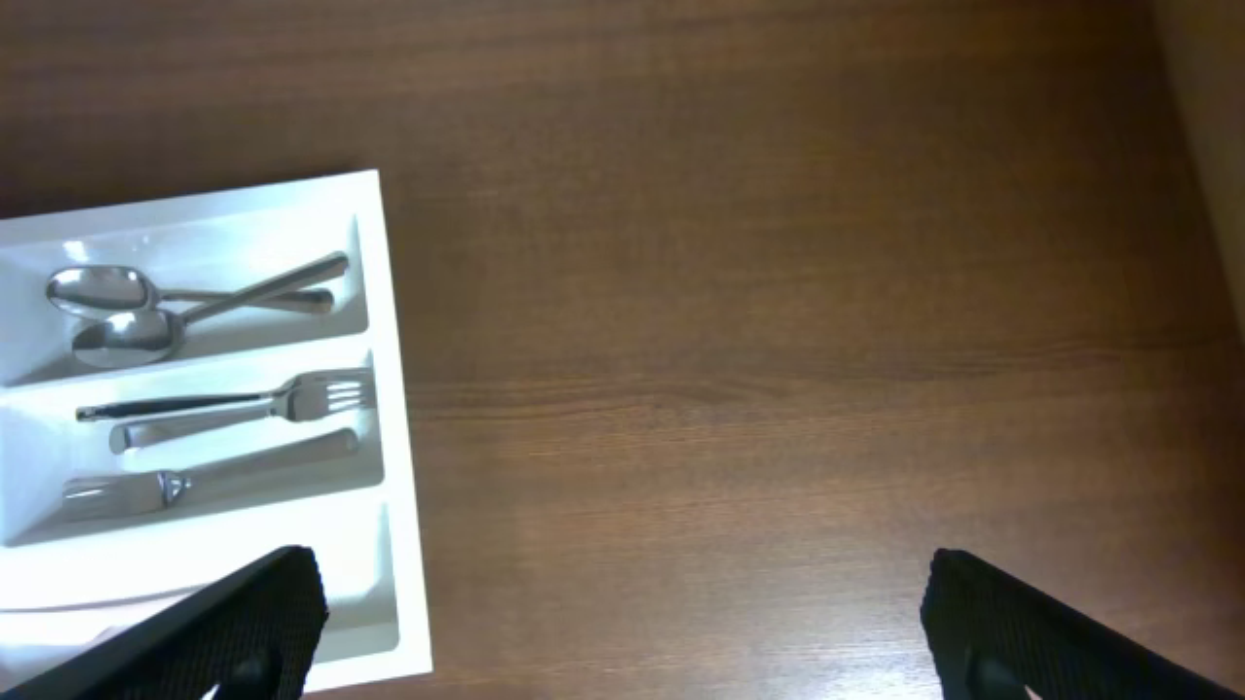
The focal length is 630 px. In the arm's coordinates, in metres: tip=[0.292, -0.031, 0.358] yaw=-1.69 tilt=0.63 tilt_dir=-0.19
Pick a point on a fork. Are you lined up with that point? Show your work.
Fork: at (314, 399)
Spot straight below the gripper: (589, 498)
Error right in the image ≈ -0.199 m
Error up in the image ≈ 0.067 m
Image right, in the arm's axes = (cos(yaw), sin(yaw)) = (cos(-1.69), sin(-1.69)) = (-0.119, -0.993)
Image up, in the arm's axes = (-sin(yaw), cos(yaw)) = (0.993, -0.119)
Move = error right × image right + error up × image up = -0.199 × (-0.119, -0.993) + 0.067 × (0.993, -0.119) = (0.090, 0.190) m
Goal = tip + move = (0.292, -0.031) + (0.090, 0.190) = (0.382, 0.159) m
Distance to move = √(0.090² + 0.190²) = 0.210 m
Lined up (within 0.02 m)? 0.210 ≥ 0.02, so no
